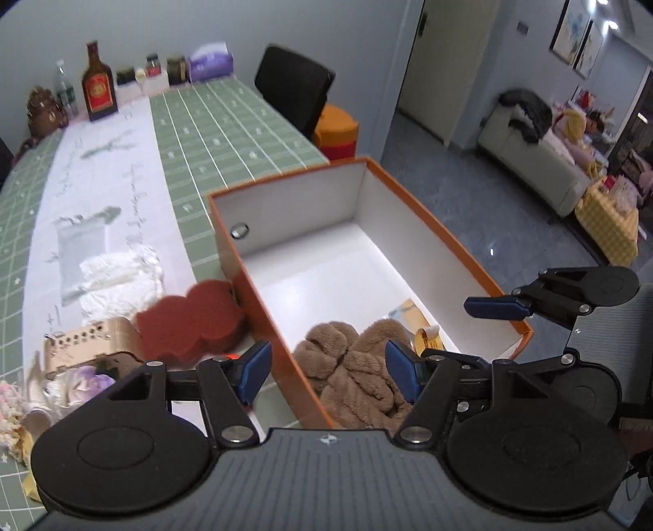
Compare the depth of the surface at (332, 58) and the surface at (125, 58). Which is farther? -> The surface at (332, 58) is farther.
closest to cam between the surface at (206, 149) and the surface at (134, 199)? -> The surface at (134, 199) is closest.
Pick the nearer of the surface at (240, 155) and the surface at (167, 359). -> The surface at (167, 359), by the look of it.
